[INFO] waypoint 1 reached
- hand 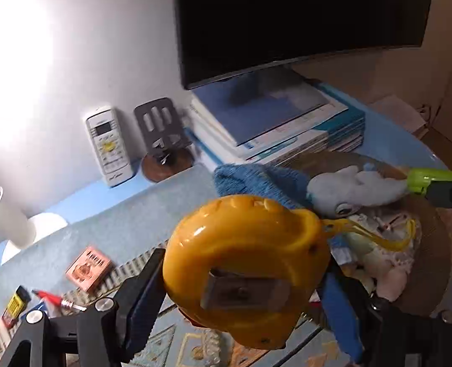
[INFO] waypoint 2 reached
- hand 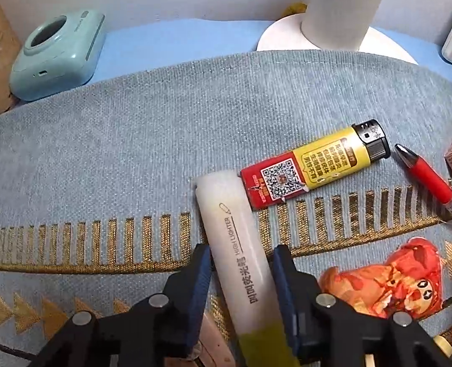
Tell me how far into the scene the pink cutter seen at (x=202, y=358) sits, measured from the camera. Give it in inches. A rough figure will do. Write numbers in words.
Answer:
four inches
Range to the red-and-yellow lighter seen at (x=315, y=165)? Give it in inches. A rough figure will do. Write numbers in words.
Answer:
five inches
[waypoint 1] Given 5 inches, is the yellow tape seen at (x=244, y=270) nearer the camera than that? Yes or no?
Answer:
yes
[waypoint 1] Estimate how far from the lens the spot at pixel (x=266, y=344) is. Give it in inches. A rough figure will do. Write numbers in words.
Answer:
four inches
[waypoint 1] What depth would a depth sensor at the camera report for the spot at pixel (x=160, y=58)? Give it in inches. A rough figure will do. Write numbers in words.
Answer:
fourteen inches
